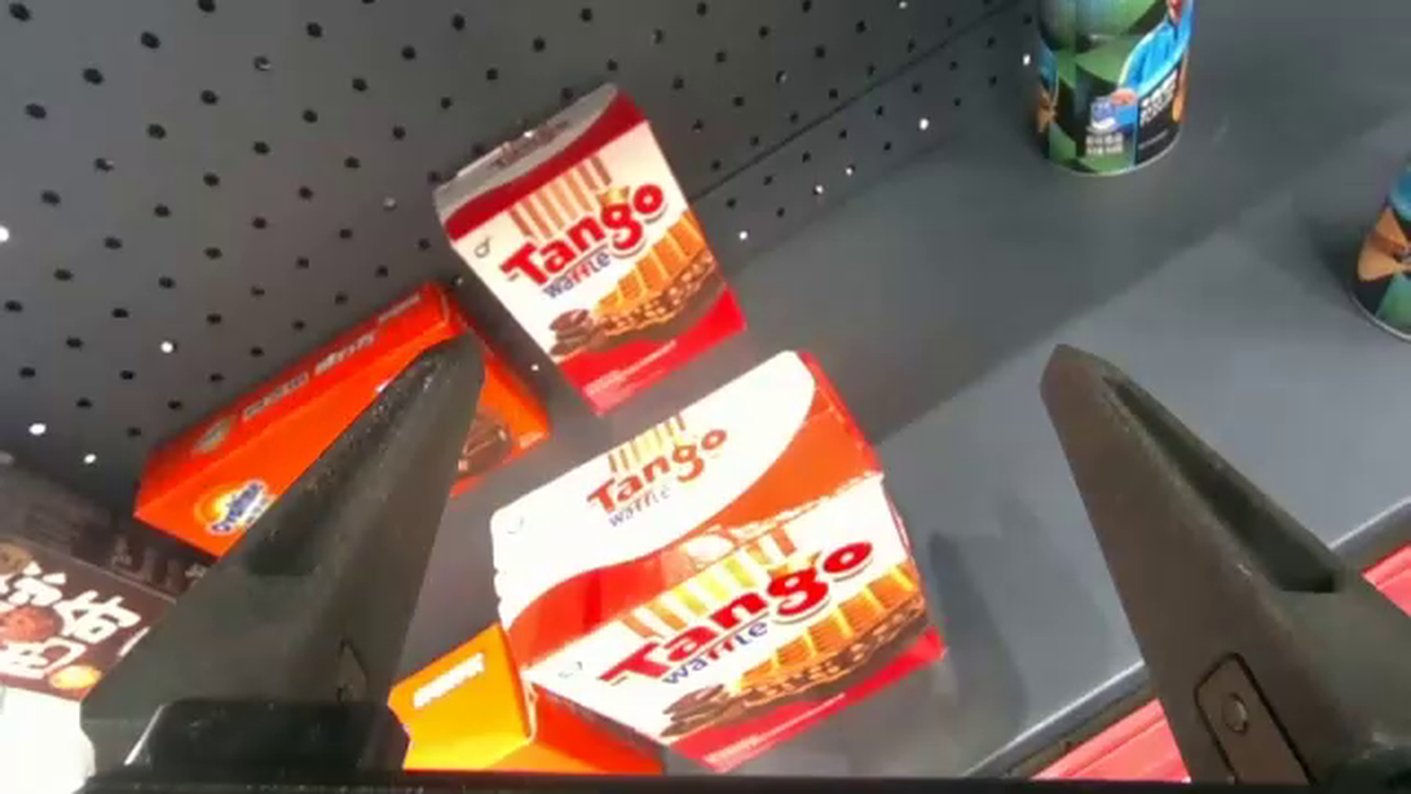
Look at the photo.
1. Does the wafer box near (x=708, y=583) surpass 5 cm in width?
yes
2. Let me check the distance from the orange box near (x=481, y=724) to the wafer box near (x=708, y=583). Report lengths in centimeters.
8.6 cm
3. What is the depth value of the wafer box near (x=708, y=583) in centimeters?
17.4 cm
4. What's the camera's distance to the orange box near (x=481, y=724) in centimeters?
20.4 cm
